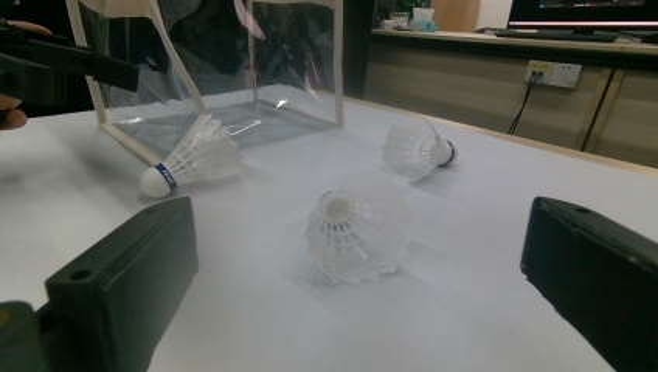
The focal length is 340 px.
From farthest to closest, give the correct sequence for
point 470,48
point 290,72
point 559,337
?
point 470,48, point 290,72, point 559,337

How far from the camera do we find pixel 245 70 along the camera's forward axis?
358 mm

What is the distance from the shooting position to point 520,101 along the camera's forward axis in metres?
1.38

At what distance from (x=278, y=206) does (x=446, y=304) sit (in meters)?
0.15

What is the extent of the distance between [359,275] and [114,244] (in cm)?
15.7

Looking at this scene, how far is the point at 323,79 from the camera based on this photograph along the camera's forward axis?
432mm

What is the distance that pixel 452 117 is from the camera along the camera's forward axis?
1.57 metres

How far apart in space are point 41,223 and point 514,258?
1.098 ft

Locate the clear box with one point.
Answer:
(235, 70)

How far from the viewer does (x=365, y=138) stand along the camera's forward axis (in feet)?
1.40

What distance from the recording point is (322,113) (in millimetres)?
460

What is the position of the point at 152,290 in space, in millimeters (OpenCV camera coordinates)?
(-35, 21, 67)

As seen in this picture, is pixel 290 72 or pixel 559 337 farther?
pixel 290 72

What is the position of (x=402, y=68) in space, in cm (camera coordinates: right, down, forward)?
(36.5, -57.4, 165.6)

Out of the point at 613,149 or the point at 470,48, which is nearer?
the point at 613,149

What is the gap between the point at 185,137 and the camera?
308 mm

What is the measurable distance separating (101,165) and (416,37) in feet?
5.04

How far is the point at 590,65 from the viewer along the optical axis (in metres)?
1.20
